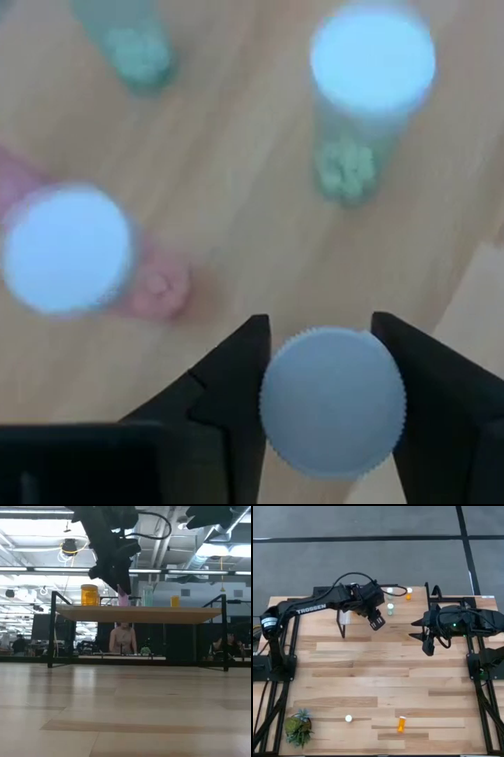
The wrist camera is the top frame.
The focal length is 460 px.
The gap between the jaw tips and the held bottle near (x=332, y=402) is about 3.1 centimeters.
